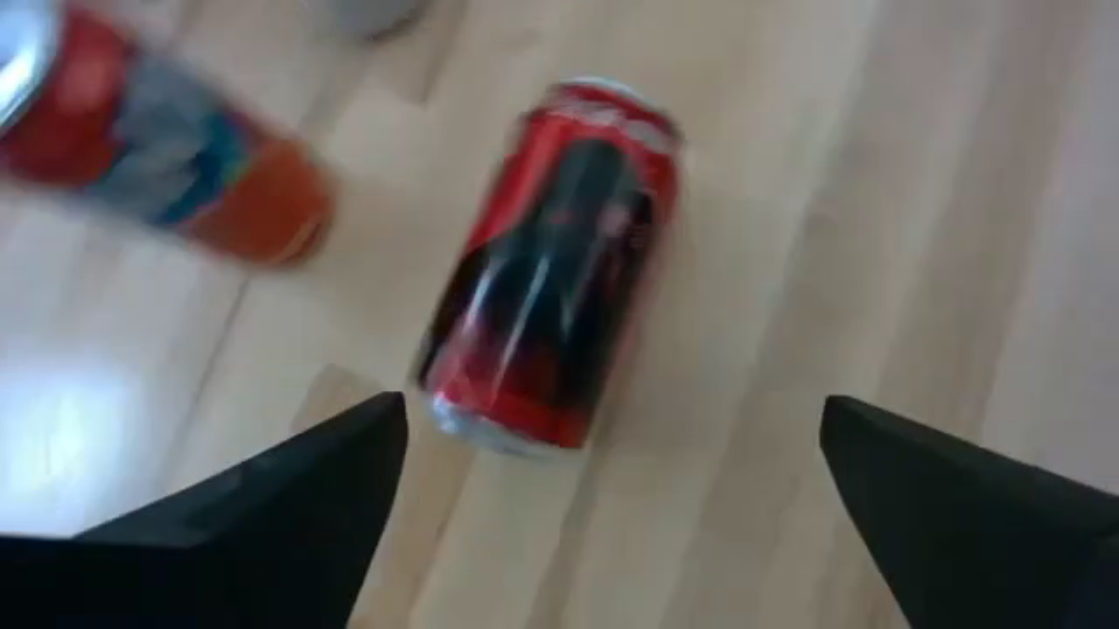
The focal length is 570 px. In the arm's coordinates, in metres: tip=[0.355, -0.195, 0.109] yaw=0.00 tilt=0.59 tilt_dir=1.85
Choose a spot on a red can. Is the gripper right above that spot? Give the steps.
Red can: pixel (518, 350)
Spot straight below the gripper: (645, 432)
Gap right in the picture ~ -0.034 m
Gap up in the picture ~ 0.023 m
Picture right, in the arm's axes = (cos(yaw), sin(yaw)) = (cos(0.00), sin(0.00)) = (1.000, 0.000)
Picture up, in the arm's axes = (-sin(yaw), cos(yaw)) = (0.000, 1.000)
Move = gap right * picture right + gap up * picture up = -0.034 * (1.000, 0.000) + 0.023 * (0.000, 1.000) = (-0.034, 0.023) m
New position = tip + move = (0.355, -0.195) + (-0.034, 0.023) = (0.321, -0.172) m
Length of the move = sqrt((-0.034)**2 + 0.023**2) = 0.041 m
Lined up (within 0.02 m)? 0.041 >= 0.02, so no
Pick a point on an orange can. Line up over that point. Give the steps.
Orange can: pixel (123, 131)
Spot straight below the gripper: (645, 432)
Gap right in the picture ~ -0.153 m
Gap up in the picture ~ 0.090 m
Picture right, in the arm's axes = (cos(yaw), sin(yaw)) = (cos(0.00), sin(0.00)) = (1.000, 0.000)
Picture up, in the arm's axes = (-sin(yaw), cos(yaw)) = (0.000, 1.000)
Move = gap right * picture right + gap up * picture up = -0.153 * (1.000, 0.000) + 0.090 * (0.000, 1.000) = (-0.153, 0.090) m
New position = tip + move = (0.355, -0.195) + (-0.153, 0.090) = (0.202, -0.105) m
Length of the move = sqrt((-0.153)**2 + 0.090**2) = 0.178 m
Already lined up (within 0.02 m)? 0.178 >= 0.02, so no
